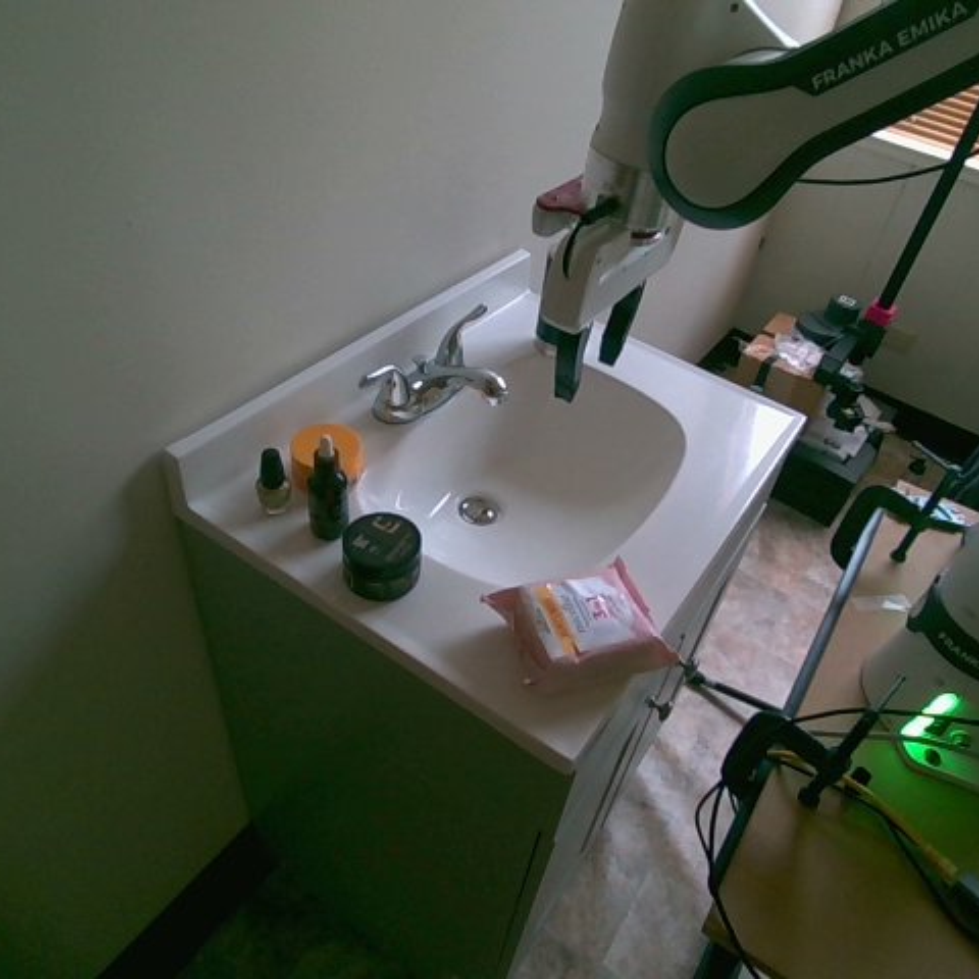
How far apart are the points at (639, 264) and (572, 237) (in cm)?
12.6
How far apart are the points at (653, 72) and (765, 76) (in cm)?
12.0
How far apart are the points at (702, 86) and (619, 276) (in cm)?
20.4
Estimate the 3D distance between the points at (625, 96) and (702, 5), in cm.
7.8
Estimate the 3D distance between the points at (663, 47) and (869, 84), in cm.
16.6
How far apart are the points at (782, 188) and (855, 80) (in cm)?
7.1
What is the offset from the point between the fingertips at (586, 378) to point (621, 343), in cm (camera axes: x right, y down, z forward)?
3.5, -3.6, 0.6
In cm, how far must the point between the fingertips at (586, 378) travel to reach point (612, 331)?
5.5
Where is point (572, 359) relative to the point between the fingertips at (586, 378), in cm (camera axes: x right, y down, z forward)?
-1.8, -0.7, -7.1
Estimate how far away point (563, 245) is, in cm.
63.8
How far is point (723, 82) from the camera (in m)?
0.500
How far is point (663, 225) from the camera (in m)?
0.664
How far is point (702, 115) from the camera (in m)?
0.505
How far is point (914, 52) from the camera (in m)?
0.453
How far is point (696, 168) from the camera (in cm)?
51.7
